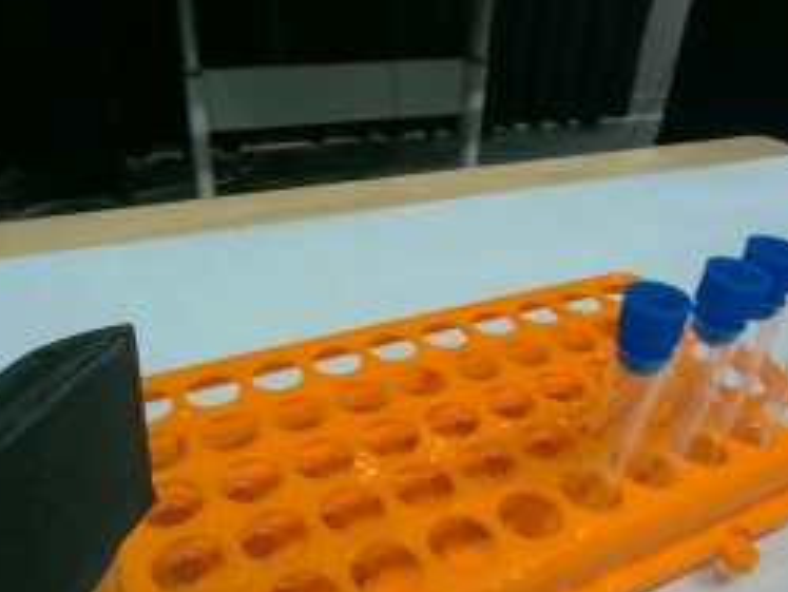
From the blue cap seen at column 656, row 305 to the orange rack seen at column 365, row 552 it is 4 inches.
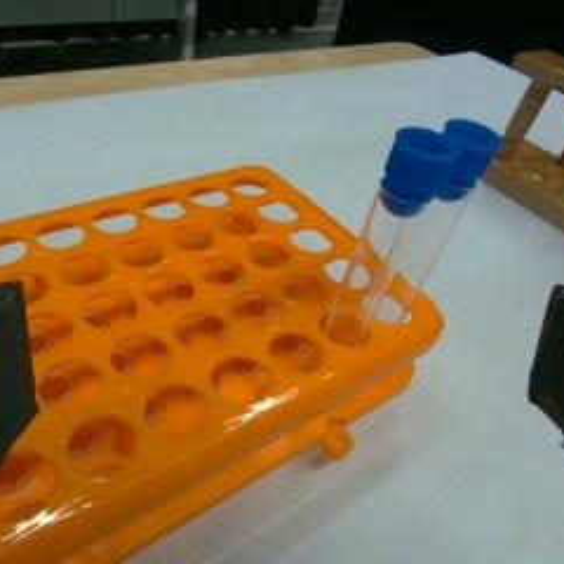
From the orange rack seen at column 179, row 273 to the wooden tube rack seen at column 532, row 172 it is 12 inches.
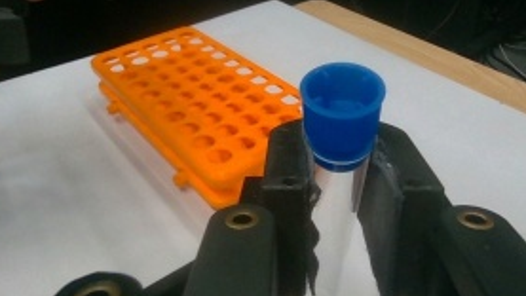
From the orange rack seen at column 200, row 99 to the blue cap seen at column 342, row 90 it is 12 inches.
